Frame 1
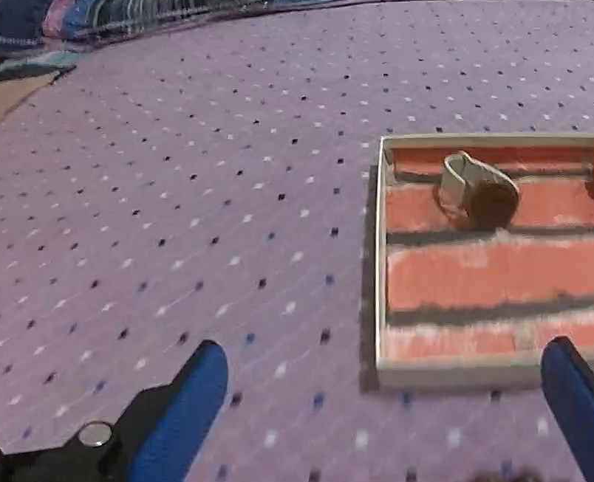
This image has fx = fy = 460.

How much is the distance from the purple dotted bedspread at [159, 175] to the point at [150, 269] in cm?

15.2 centimetres

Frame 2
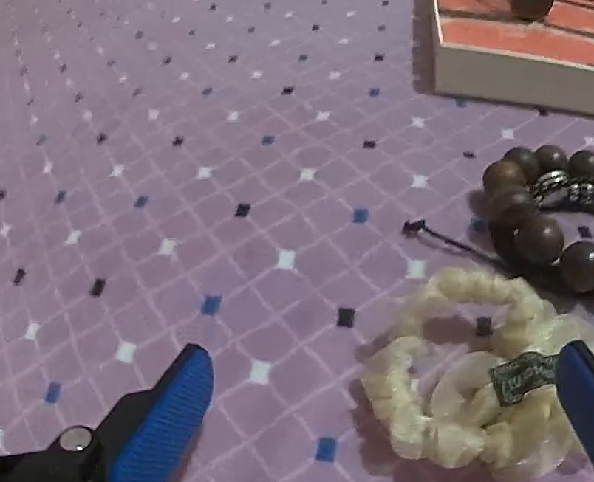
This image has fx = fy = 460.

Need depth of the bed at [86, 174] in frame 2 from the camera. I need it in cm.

23.7 centimetres

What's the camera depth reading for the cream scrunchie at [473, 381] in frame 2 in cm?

13.9 centimetres

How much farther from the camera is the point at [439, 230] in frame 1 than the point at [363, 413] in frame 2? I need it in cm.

20.9 centimetres

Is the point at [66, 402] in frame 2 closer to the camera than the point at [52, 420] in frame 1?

yep

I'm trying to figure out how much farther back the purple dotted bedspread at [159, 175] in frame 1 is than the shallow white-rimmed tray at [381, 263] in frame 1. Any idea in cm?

20.2 centimetres

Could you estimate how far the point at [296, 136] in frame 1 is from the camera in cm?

50.1 centimetres

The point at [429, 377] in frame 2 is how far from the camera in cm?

15.0 centimetres

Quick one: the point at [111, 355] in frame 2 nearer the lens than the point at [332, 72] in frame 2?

yep

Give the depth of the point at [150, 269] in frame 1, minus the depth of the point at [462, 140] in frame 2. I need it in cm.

15.7 centimetres

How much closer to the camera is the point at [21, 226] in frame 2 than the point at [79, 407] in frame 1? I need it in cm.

7.0 centimetres

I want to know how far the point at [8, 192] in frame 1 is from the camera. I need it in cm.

54.8 centimetres

